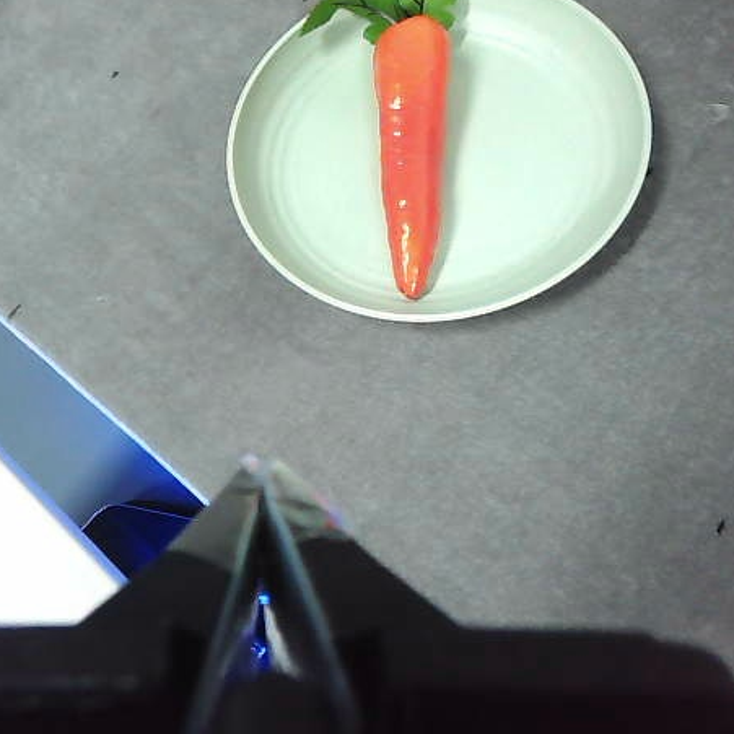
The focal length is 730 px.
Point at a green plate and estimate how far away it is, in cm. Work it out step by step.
Position in the image: (544, 148)
Edge pixels: (239, 218), (645, 88)
Size in pixels = sqrt((645 - 239)^2 + (218 - 88)^2) = 426 px
Physical size: about 19.7 cm
Distance = focal length * physical size / size in pixels = 730 * 19.7 / 426 = 33.8 cm
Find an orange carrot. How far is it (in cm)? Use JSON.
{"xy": [414, 132], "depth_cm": 35.0}
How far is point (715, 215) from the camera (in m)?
0.338
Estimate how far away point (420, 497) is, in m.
0.324
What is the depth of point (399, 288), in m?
0.348
